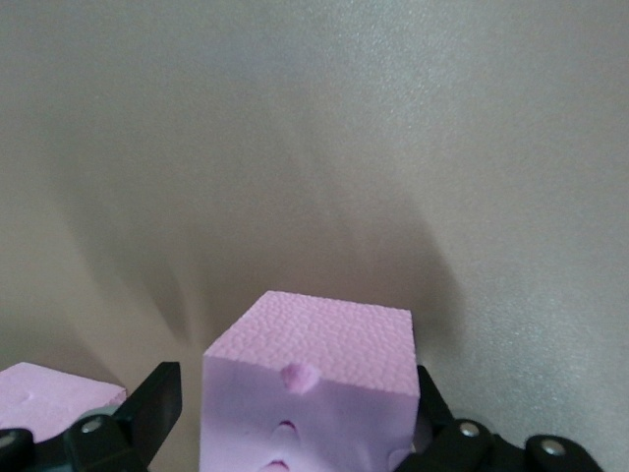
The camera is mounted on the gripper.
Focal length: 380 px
Give me the side offset to the pink block seen at [310, 392], measured from the fingertips. I need it in centimeters.
=> right: 0.8 cm
Tell me the distance from the viewpoint to the pink block seen at [310, 392]. I need it in centimeters.
=> 10.3 cm
